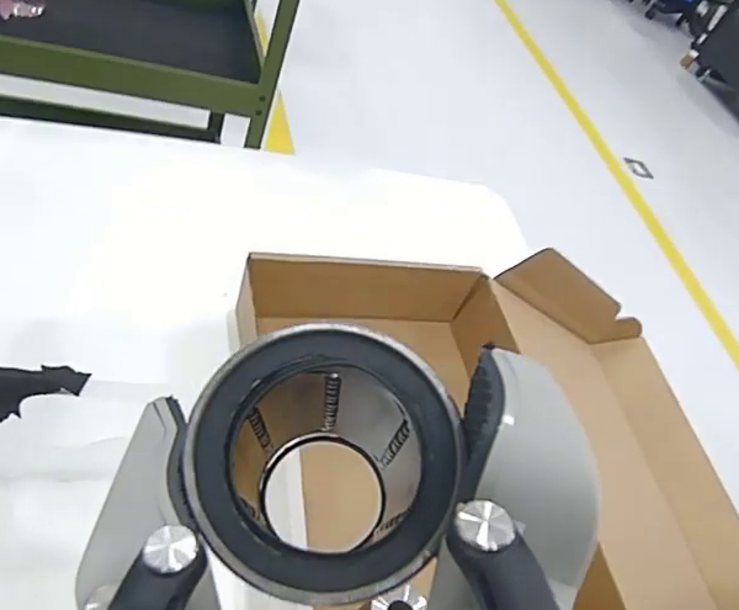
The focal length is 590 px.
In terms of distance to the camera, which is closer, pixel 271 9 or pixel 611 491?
pixel 611 491

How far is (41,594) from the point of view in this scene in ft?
1.018

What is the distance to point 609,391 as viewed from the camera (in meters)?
0.598

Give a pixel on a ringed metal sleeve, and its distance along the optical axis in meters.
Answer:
(323,571), 0.098 meters

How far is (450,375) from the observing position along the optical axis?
51.8 cm

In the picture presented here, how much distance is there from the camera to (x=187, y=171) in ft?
1.927

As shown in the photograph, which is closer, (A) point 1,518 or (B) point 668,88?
(A) point 1,518

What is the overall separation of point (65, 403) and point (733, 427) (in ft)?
5.872

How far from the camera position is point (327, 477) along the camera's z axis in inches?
16.35

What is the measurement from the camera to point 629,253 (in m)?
2.026

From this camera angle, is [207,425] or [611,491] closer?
[207,425]

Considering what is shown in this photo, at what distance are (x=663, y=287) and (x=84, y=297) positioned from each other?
75.12 inches

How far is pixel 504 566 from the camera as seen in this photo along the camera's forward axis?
0.259 ft

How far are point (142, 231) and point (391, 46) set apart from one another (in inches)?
82.73

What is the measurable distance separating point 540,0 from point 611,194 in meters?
1.692

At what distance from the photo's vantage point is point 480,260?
641 mm

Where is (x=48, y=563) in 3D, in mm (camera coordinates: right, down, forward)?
(-193, 152, 322)

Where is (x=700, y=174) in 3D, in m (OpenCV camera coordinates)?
(1.433, -0.568, 2.677)
